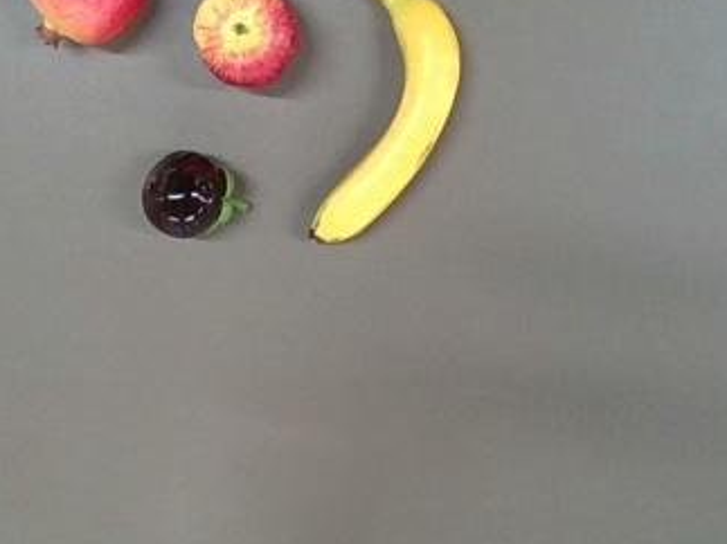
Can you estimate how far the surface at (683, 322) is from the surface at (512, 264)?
5.3 in.
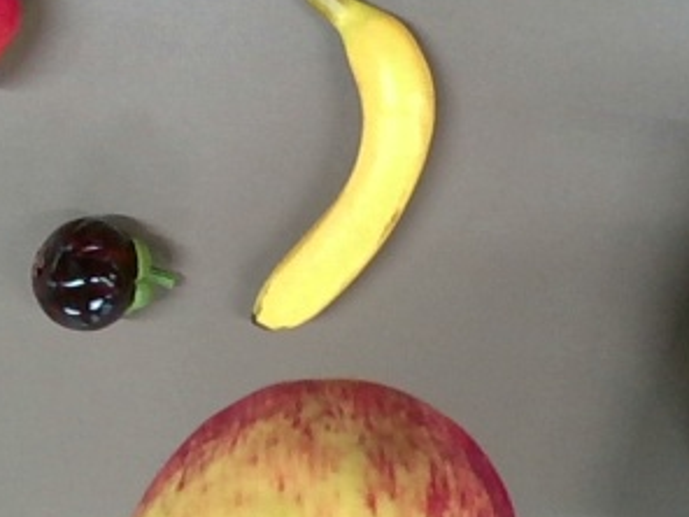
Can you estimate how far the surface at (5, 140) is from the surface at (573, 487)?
15.7 in.
